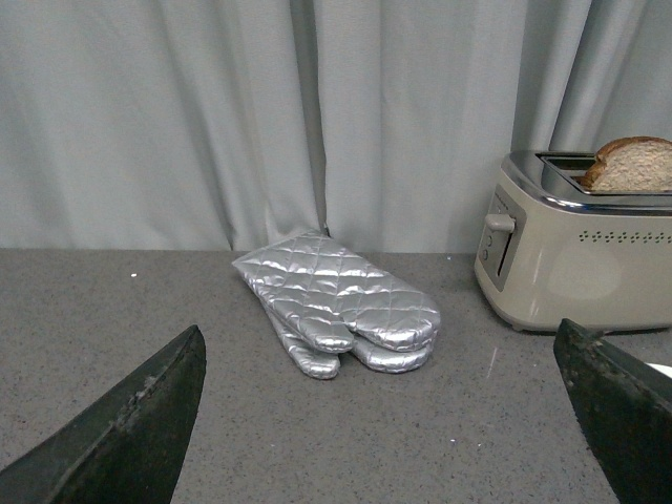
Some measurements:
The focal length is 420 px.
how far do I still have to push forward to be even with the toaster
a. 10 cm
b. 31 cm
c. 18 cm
b
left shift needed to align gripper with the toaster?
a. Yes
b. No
b
